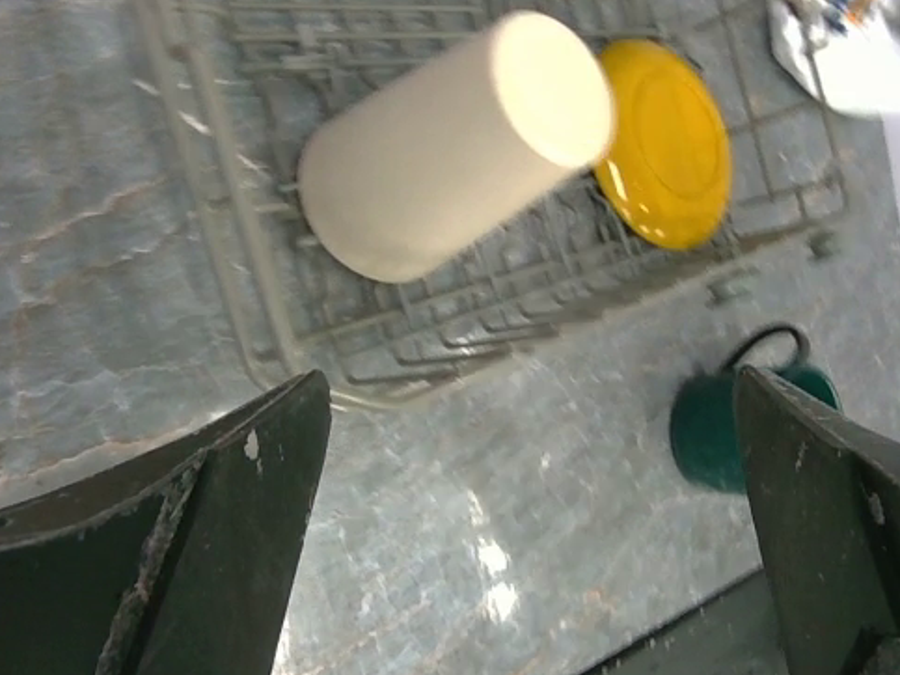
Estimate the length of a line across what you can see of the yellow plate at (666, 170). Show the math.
Physical size ≈ 14.0 cm
Opposite edges: (659, 244), (669, 50)
Apparent size = √((669 - 659)² + (244 - 50)²) = 194 px
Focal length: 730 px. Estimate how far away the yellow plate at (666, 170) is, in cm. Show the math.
Distance = focal length · physical size / apparent size = 730 · 14.0 / 194 = 52.7 cm
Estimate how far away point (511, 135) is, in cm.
25.3
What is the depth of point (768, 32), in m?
0.662
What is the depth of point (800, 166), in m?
0.671
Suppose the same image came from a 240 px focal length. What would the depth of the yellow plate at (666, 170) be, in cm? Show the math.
Distance = focal length · physical size / apparent size = 240 · 14.0 / 194 = 17.3 cm
